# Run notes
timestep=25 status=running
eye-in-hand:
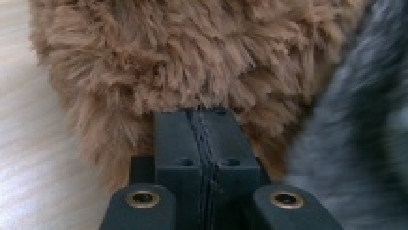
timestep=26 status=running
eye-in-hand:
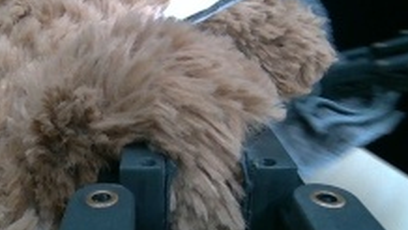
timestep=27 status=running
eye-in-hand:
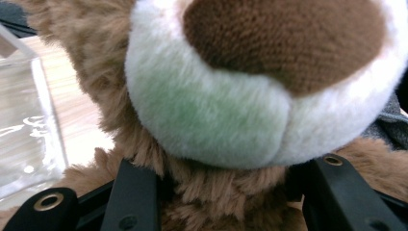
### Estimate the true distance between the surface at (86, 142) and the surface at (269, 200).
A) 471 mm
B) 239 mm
B

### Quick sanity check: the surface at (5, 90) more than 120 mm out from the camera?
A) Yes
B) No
A

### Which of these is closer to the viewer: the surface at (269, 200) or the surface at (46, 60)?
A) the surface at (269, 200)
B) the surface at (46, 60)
A

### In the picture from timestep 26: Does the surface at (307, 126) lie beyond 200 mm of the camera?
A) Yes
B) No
A

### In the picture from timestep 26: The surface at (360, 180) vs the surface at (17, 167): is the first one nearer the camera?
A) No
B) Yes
A

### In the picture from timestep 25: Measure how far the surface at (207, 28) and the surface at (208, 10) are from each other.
5 mm

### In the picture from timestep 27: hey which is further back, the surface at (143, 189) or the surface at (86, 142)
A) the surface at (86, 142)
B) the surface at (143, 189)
A

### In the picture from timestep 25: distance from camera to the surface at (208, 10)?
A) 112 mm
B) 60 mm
A

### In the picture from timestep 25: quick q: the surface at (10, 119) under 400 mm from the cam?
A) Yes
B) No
A

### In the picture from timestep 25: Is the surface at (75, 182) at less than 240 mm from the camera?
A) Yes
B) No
A

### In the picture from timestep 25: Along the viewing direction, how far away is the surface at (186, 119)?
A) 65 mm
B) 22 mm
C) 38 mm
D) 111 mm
D

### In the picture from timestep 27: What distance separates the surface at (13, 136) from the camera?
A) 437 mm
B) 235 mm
B

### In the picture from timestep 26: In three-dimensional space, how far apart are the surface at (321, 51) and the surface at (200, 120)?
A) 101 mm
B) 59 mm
A

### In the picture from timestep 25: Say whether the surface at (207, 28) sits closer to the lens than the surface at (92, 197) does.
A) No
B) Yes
B

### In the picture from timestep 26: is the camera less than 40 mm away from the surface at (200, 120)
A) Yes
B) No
B

